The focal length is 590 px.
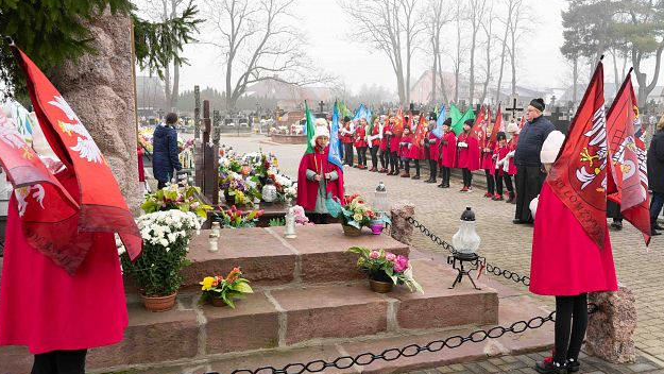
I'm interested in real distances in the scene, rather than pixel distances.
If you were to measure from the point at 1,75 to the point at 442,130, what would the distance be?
12069 millimetres

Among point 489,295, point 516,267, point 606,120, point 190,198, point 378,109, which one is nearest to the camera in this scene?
point 606,120

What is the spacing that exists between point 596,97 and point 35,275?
3.57 m

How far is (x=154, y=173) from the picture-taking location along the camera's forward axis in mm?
12296

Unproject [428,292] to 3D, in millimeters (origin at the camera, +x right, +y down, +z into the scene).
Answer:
(838, 915, 5096)

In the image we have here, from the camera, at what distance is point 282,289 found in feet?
16.9

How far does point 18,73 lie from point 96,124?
1821mm

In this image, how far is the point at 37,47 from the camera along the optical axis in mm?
4986

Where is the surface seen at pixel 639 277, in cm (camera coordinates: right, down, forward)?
(367, 108, 693)

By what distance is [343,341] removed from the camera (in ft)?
15.6

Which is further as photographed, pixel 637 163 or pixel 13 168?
pixel 637 163

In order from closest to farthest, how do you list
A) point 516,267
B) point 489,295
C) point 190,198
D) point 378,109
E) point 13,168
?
point 13,168 < point 489,295 < point 190,198 < point 516,267 < point 378,109

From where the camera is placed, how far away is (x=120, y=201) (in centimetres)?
286

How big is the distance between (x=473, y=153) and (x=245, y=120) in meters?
38.3

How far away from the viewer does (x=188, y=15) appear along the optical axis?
7848 millimetres

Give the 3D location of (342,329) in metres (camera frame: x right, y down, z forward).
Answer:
(0.09, 1.14, 4.74)

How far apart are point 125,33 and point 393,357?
4.09 meters

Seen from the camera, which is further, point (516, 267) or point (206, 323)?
point (516, 267)

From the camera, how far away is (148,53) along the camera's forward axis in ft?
26.4

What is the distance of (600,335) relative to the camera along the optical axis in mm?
4540

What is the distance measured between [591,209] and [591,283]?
49 centimetres

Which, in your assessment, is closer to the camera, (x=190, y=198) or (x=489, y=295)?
(x=489, y=295)

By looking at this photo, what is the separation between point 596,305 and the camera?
4.55 meters
